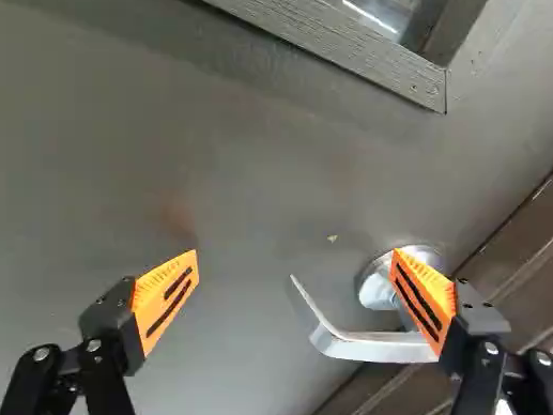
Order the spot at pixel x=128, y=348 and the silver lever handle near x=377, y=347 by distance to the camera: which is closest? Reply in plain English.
The spot at pixel x=128, y=348 is in front.
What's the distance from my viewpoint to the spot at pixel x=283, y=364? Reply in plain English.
About 31.2 cm from the camera.
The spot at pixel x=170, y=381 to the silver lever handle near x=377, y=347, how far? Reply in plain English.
Looks like 24.6 cm.
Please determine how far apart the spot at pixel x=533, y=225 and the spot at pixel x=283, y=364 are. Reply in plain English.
Approximately 29.2 cm.
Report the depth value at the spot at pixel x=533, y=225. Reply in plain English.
Estimated at 20.2 cm.
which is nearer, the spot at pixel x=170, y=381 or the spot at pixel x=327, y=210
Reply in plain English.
The spot at pixel x=327, y=210, by the look of it.
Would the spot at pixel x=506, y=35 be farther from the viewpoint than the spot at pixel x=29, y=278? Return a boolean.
False
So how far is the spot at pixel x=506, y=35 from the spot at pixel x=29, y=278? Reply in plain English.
Best guess: 34.0 cm.
